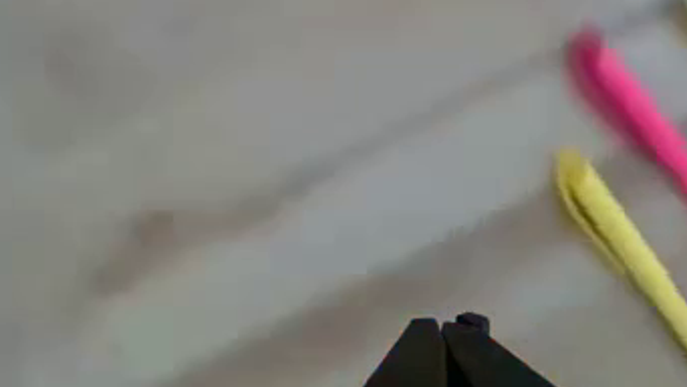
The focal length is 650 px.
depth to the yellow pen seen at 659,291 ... 0.24 m
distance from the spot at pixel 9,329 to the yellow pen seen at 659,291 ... 0.24 m
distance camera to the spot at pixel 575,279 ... 0.24 m
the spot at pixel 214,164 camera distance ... 0.25 m
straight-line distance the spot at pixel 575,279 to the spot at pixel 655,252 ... 0.03 m
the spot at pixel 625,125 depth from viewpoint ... 0.25 m
